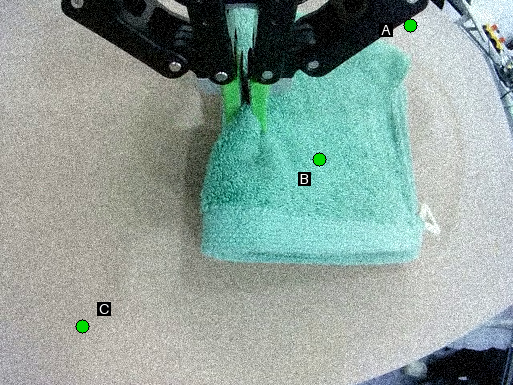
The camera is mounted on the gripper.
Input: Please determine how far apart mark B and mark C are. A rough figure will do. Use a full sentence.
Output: As the crow flies, mark B to mark C is 154 mm.
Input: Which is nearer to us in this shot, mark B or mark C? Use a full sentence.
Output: Mark B and mark C differ in depth, and the closer of them is mark C.
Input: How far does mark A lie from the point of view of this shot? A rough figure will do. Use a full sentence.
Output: The range from the camera to mark A is 337 mm.
